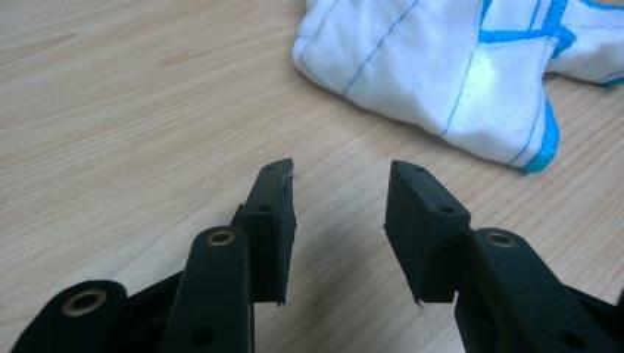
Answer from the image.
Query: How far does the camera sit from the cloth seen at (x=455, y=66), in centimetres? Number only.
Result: 14.3
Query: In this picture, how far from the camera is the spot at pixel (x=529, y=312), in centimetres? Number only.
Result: 5.0
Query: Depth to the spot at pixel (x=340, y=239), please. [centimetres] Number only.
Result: 12.6
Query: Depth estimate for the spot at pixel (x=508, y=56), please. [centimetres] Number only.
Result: 15.1
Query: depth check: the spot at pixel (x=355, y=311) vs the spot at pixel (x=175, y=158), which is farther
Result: spot at pixel (x=175, y=158)
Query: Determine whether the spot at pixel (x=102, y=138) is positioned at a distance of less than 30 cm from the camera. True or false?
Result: True.
